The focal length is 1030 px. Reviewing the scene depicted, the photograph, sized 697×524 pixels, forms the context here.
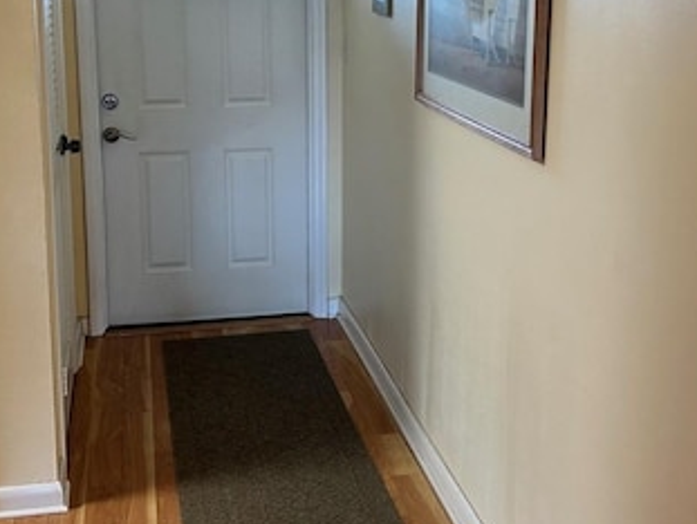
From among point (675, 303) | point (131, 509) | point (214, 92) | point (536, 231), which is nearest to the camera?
point (675, 303)

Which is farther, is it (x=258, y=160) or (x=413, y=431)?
(x=258, y=160)

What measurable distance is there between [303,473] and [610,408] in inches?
58.0

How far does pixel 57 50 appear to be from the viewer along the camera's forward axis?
357 centimetres

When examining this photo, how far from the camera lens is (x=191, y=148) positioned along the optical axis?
13.6 ft

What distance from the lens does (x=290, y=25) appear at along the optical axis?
13.4 feet

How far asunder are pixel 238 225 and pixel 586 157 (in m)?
2.50

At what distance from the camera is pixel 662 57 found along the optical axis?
1.65 metres

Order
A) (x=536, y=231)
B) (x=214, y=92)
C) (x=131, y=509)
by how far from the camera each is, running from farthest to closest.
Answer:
(x=214, y=92), (x=131, y=509), (x=536, y=231)

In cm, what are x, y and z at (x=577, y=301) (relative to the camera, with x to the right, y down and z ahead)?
(45, 8, 205)

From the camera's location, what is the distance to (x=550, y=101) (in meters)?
2.11

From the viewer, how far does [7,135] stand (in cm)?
269

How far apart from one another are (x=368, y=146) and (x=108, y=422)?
1340 mm

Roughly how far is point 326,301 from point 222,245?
508 millimetres

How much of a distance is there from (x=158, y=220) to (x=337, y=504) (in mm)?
1622

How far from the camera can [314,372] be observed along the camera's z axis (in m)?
3.92

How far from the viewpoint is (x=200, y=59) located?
405 cm

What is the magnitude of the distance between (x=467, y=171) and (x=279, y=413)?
51.7 inches

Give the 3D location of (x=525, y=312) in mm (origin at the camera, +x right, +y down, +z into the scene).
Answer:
(400, 111, 2350)

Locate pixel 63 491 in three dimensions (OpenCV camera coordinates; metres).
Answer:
(-0.81, 0.65, 3.01)

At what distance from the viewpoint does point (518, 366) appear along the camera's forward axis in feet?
7.94

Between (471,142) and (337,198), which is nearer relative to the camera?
(471,142)

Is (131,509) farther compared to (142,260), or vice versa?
(142,260)
